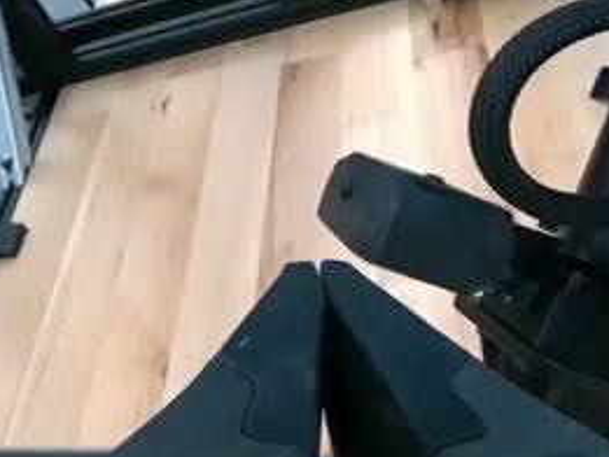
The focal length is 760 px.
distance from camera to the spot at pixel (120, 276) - 45.7 centimeters.
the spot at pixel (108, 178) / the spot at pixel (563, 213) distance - 38.9 centimeters.
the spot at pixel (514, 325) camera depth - 20.0 centimeters.
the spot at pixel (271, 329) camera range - 8.2 centimeters.
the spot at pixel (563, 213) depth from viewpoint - 18.6 centimeters.
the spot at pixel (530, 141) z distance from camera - 41.8 centimeters.
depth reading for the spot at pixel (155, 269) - 45.0 centimeters.
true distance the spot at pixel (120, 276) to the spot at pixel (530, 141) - 25.0 centimeters.
